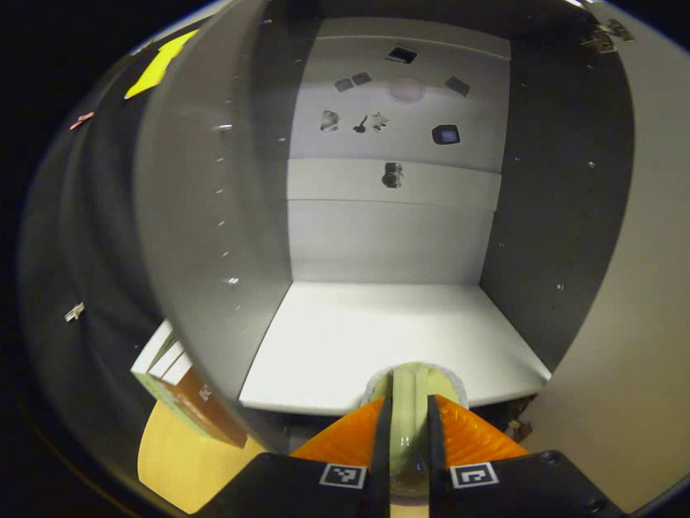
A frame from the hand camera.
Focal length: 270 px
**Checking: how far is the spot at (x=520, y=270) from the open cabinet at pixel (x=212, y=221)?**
approx 39.7 centimetres

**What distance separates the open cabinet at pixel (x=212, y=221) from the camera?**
Its depth is about 20.4 centimetres.

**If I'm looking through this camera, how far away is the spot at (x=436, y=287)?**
47.5 centimetres or so.

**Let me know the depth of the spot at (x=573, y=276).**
20.4 centimetres from the camera.

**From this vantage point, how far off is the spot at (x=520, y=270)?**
The spot at (x=520, y=270) sits about 32.9 centimetres away.

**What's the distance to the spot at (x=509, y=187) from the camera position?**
Maybe 35.8 centimetres.

